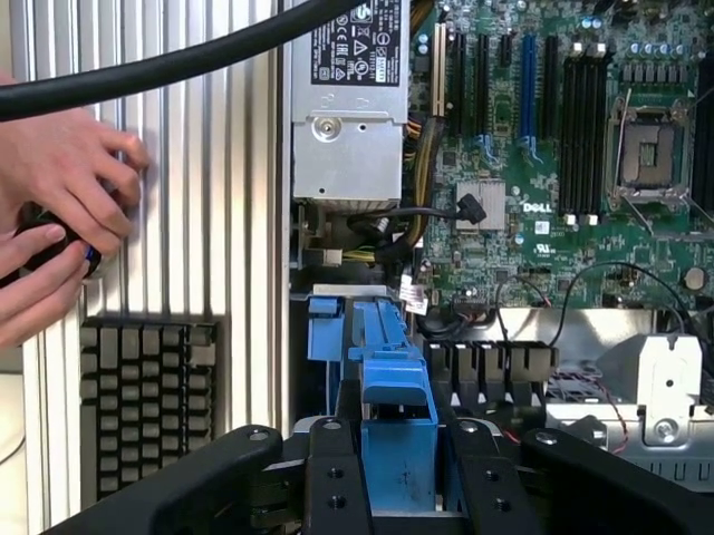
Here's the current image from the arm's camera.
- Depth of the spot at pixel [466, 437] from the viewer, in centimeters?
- Somewhere near 10.4 centimeters.
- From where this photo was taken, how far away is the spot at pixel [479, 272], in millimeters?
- The spot at pixel [479, 272] sits about 409 millimeters away.
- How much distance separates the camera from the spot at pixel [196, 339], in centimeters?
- It's 39.7 centimeters away.
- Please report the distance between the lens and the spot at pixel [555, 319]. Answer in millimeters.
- The camera is 422 millimeters from the spot at pixel [555, 319].
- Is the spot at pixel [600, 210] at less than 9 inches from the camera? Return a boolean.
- False
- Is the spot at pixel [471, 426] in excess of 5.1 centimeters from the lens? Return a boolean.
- True
